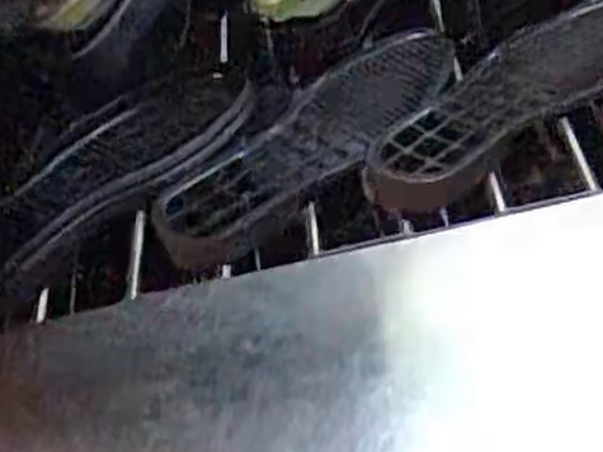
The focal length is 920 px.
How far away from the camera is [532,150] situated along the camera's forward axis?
64.5cm

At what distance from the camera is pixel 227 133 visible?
2.374 ft

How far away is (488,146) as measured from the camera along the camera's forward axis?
650 mm

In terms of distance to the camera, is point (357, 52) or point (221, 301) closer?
point (221, 301)

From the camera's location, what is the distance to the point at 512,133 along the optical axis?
655mm

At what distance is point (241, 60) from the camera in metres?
0.733

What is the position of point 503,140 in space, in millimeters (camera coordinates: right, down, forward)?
(145, -62, 650)

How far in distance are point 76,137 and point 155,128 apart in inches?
2.37

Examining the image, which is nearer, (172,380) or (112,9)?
(172,380)

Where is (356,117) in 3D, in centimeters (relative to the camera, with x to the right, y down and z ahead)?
(4.2, -8.2, 69.6)

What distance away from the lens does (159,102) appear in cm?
73.3

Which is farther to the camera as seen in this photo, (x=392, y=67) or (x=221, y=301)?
(x=392, y=67)

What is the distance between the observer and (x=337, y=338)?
537 mm

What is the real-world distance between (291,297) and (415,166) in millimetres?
140

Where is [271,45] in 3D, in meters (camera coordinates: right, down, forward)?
(-0.024, -0.143, 0.730)

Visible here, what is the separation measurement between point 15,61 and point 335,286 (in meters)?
0.327

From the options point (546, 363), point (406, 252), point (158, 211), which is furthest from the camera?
point (158, 211)

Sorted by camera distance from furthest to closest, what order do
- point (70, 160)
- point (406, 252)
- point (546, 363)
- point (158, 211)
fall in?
point (70, 160) → point (158, 211) → point (406, 252) → point (546, 363)

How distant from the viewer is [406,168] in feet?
2.084

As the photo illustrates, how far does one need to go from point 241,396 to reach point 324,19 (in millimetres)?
341

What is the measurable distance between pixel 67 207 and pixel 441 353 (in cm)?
33.7

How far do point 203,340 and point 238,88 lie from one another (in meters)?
0.255

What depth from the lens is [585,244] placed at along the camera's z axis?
541 mm
